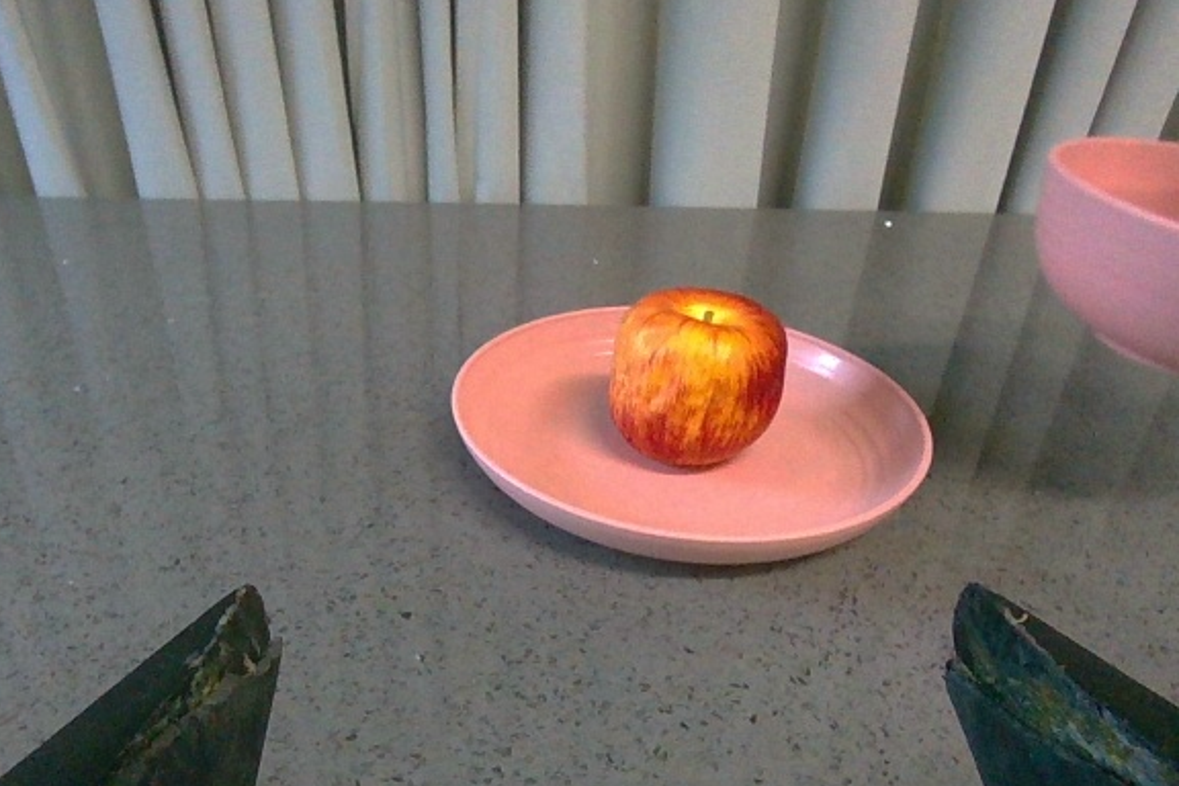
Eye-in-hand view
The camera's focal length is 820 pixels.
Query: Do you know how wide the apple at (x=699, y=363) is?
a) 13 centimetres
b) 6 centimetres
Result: b
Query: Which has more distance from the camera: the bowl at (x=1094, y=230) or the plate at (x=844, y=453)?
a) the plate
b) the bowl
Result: a
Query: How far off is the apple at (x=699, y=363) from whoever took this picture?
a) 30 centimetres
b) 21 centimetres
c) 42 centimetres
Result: a
